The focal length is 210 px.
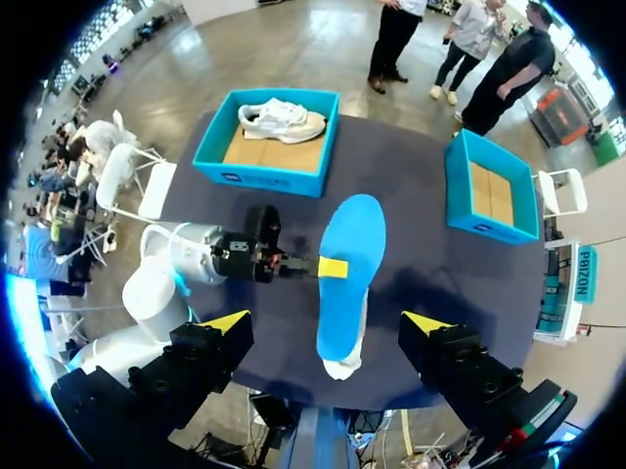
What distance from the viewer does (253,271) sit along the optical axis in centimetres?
25.1

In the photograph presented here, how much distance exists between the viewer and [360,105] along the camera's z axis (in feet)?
5.02

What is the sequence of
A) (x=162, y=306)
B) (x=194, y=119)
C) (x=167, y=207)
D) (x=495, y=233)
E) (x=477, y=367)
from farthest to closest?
(x=194, y=119), (x=167, y=207), (x=495, y=233), (x=162, y=306), (x=477, y=367)

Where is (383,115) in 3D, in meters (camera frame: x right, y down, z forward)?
(0.498, -1.089, 1.514)

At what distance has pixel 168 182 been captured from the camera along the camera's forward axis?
98.6cm

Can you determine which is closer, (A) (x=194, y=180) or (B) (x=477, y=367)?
(B) (x=477, y=367)

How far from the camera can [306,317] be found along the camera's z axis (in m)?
0.54

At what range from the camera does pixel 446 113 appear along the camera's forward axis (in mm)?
1555

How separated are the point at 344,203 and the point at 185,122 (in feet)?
7.60

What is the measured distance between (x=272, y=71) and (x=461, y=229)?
91.02 inches

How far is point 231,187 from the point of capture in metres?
0.60

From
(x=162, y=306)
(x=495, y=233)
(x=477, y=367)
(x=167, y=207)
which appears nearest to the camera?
(x=477, y=367)

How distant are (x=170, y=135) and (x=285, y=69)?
142.6 centimetres

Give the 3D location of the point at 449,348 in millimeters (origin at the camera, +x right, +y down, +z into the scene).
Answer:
(50, 44, 65)

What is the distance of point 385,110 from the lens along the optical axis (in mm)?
1525

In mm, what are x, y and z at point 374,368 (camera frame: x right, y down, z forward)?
(141, 385, 519)

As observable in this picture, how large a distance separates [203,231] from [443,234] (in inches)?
24.84

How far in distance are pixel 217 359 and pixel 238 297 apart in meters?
0.55

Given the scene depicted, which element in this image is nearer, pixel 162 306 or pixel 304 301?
pixel 162 306

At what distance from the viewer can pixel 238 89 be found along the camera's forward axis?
5.193 feet

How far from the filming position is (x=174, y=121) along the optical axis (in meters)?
1.55

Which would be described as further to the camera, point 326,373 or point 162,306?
point 326,373

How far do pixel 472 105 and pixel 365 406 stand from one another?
2.22m
